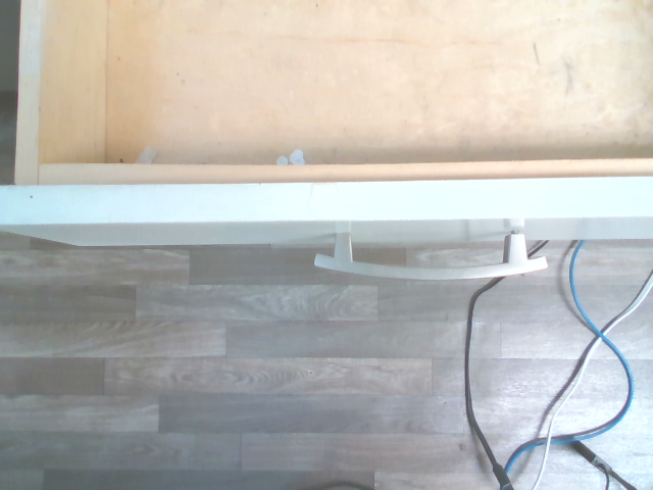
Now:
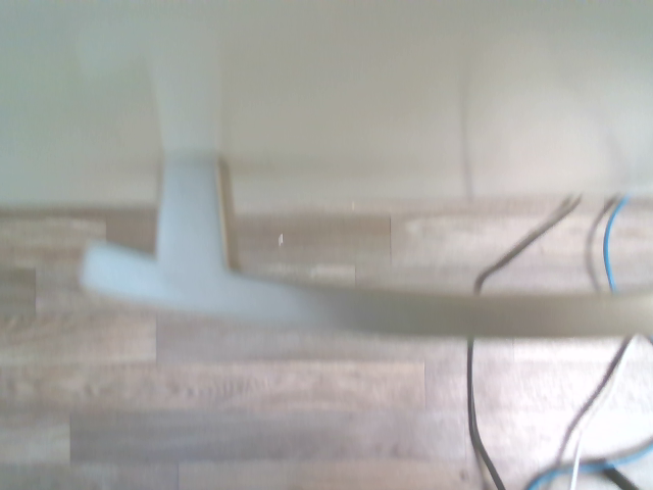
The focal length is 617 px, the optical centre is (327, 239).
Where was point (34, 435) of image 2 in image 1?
[132, 412]
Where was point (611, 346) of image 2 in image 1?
[578, 348]
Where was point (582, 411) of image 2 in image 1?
[555, 398]
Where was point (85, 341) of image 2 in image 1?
[172, 339]
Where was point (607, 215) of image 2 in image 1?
[572, 250]
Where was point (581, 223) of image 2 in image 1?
[552, 254]
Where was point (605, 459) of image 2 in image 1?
[573, 436]
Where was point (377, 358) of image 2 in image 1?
[394, 355]
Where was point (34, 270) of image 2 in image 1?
[134, 285]
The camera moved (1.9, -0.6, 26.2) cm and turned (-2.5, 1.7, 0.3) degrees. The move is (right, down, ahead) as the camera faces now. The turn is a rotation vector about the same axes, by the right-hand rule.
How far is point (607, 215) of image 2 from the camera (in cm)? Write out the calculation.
Match in image 1: (572, 250)
Lens distortion: small
Without the rotation = (572, 250) rotated by (2.5, -1.7, -0.3) degrees = (551, 222)
Disparity in x = 551 − 607 = -56 px
Pixels from centre = 551 − 327 = 224 px
Depth = (focal length × move right − pixels from centre × move ahead) / disparity = (617 × 1.9 − 224 × 26.2) / (-56) = (1172.3 − 5868.8) / (-56) = -4696.5 / (-56) = 83.9 cm
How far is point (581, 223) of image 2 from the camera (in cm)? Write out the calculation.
Match in image 1: (552, 254)
Lens distortion: small
Without the rotation = (552, 254) rotated by (2.5, -1.7, -0.3) degrees = (531, 226)
Disparity in x = 531 − 581 = -50 px
Pixels from centre = 531 − 327 = 204 px
Depth = (focal length × move right − pixels from centre × move ahead) / disparity = (617 × 1.9 − 204 × 26.2) / (-50) = (1172.3 − 5344.8) / (-50) = -4172.5 / (-50) = 83.5 cm
